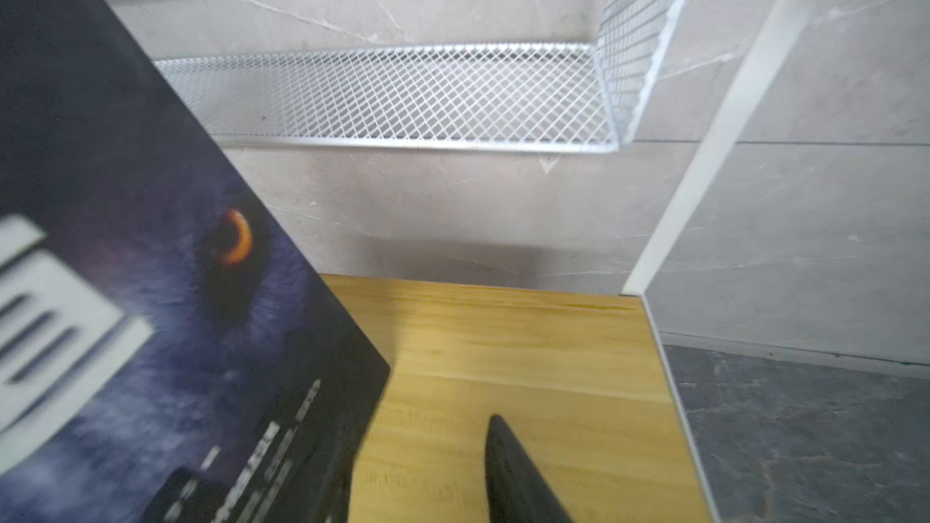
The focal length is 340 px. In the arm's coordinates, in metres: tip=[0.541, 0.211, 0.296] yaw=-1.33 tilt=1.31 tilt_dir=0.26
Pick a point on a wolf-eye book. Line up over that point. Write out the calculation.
Wolf-eye book: at (134, 271)
Spot straight below the gripper: (428, 502)
Error right in the image: about -0.070 m
Error up in the image: about 0.026 m
Image right, in the arm's axes = (cos(yaw), sin(yaw)) = (cos(-1.33), sin(-1.33)) = (0.238, -0.971)
Image up, in the arm's axes = (-sin(yaw), cos(yaw)) = (0.971, 0.238)
Move = error right * image right + error up * image up = -0.070 * (0.238, -0.971) + 0.026 * (0.971, 0.238) = (0.009, 0.074) m
Target = tip + move = (0.541, 0.211) + (0.009, 0.074) = (0.550, 0.285) m
Length of the move = sqrt(0.009^2 + 0.074^2) = 0.075 m
Lined up to begin with (within 0.02 m)? 0.075 >= 0.02, so no
